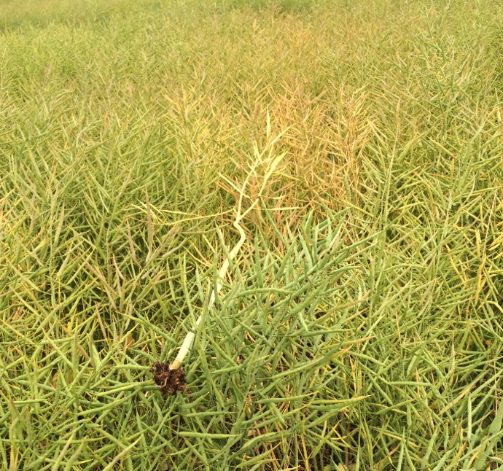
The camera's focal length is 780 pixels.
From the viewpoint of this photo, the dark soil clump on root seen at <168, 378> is 116.0 cm away.
